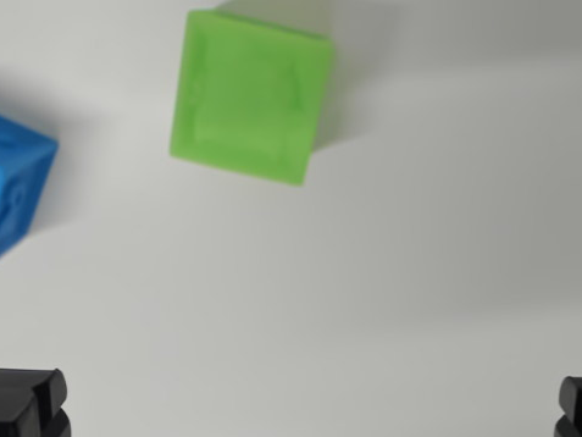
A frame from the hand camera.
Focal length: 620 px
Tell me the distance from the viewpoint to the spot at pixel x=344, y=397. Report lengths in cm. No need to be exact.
approximately 33 cm
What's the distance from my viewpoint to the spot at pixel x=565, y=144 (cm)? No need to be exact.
approximately 28 cm
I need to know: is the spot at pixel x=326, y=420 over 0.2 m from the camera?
yes
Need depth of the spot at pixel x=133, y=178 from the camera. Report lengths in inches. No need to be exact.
approximately 12 in
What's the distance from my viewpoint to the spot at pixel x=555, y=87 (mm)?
approximately 275 mm
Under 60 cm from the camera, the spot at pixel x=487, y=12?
yes
